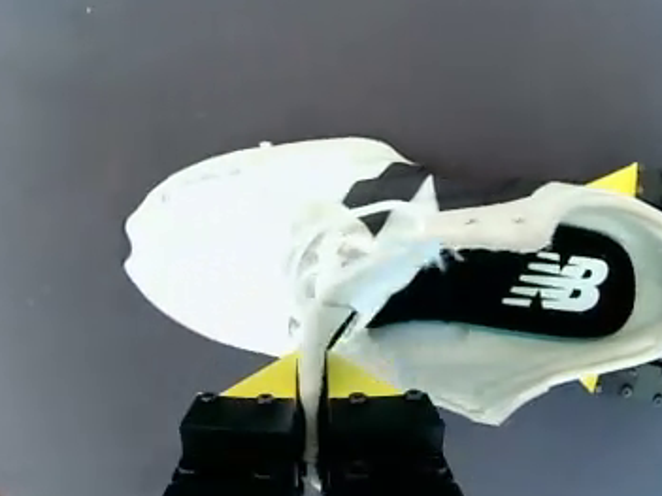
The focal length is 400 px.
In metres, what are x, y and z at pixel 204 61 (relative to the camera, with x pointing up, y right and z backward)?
(0.116, -0.079, -0.221)

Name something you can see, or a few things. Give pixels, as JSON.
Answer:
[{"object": "white shoe", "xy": [227, 251]}]

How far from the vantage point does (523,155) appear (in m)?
0.209

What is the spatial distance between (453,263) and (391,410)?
11.6 centimetres

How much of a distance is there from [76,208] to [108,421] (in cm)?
16.7

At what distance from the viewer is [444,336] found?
0.189 m

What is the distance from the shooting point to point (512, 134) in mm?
209

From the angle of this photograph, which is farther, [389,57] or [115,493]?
[115,493]

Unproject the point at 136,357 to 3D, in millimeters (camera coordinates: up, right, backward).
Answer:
(-79, -133, -248)

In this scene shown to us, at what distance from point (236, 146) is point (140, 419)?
0.211 m

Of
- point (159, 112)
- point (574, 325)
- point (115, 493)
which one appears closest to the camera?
point (574, 325)

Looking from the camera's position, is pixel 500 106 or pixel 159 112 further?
pixel 159 112

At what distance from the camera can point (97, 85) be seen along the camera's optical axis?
9.07 inches

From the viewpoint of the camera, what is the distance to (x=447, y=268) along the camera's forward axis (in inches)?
7.40

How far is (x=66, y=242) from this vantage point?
0.245 meters

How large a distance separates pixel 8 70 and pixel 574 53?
0.445 meters

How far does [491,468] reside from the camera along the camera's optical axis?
0.760 feet

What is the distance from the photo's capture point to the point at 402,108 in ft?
0.700
